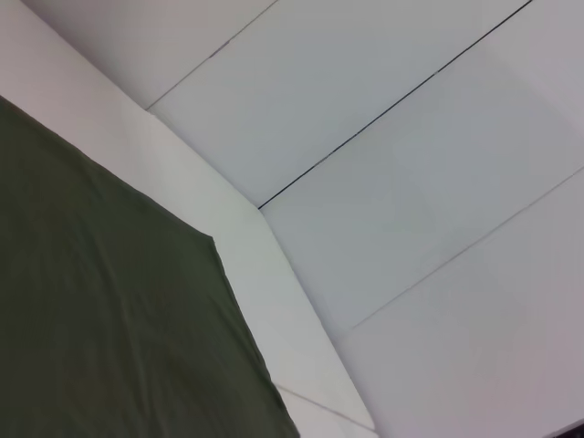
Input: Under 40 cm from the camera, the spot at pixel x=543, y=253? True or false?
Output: False
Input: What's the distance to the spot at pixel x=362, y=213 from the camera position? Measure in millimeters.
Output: 1159
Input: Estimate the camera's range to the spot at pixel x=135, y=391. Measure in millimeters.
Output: 426
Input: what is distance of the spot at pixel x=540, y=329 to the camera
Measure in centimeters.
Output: 90.3
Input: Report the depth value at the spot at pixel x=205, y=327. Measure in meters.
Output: 0.608
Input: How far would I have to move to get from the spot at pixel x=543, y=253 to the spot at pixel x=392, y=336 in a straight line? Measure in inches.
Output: 11.7
